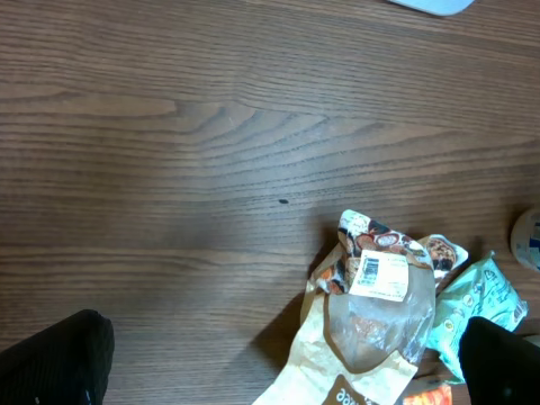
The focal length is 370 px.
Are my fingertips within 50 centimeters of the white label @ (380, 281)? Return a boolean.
true
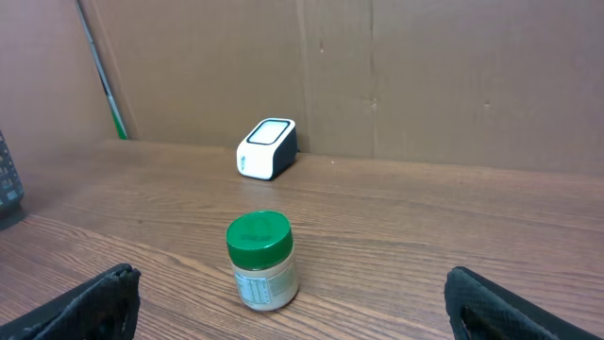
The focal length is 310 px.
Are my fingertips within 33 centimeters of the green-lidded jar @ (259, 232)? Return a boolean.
true
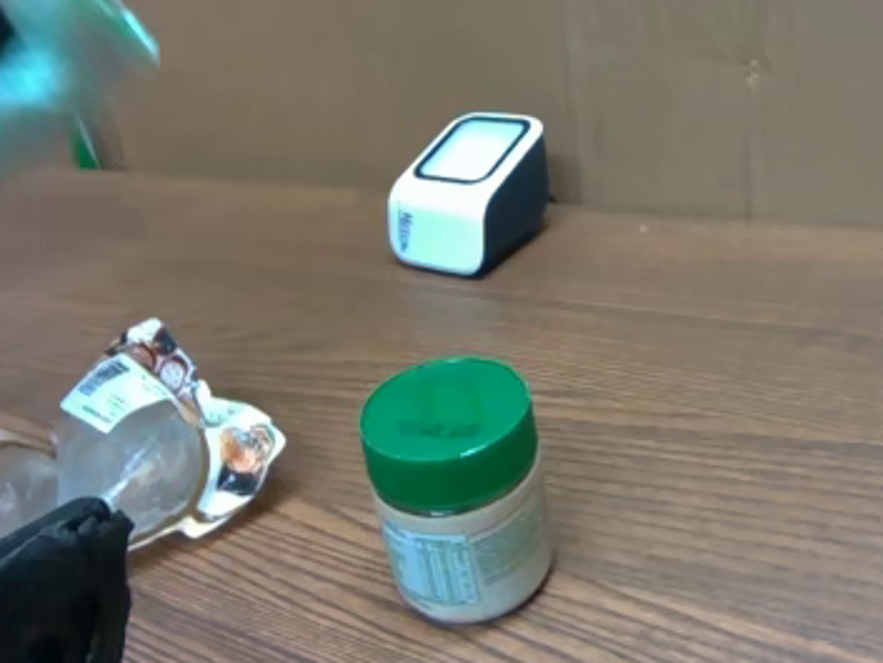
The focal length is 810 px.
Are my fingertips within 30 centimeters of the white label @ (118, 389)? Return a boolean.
false
